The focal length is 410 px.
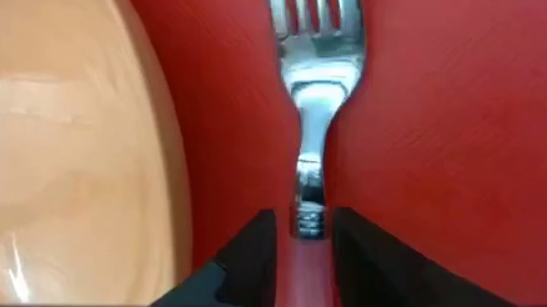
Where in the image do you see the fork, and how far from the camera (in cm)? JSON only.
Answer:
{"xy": [307, 65], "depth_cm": 10.9}

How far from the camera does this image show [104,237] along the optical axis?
0.155 m

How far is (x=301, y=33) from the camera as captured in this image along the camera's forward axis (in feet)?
0.356

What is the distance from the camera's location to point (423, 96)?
0.106m

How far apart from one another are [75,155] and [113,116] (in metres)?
0.029

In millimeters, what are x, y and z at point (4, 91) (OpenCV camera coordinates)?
(-121, -28, 177)

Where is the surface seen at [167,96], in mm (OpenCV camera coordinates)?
(-29, -15, 109)

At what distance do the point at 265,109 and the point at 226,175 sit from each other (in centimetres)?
2.6

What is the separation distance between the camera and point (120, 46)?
133 mm

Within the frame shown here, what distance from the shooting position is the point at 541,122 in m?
0.094

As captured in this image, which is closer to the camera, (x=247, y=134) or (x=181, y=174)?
(x=181, y=174)

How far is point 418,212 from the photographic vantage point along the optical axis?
109 millimetres

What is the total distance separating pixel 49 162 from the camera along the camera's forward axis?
0.549 feet

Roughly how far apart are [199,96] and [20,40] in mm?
91

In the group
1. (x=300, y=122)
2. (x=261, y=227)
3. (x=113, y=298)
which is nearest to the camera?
(x=261, y=227)

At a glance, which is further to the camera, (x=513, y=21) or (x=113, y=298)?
(x=113, y=298)

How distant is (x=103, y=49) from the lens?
14.0cm
